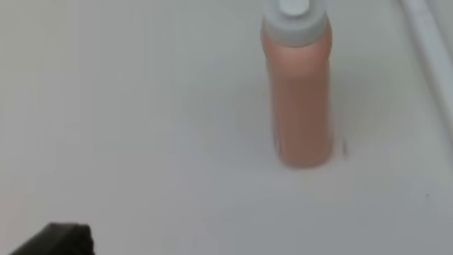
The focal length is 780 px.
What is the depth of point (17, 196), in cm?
42.4
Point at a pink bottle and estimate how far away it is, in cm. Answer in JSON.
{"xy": [297, 80], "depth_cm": 36.7}
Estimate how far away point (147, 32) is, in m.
0.49
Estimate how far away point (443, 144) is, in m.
0.44
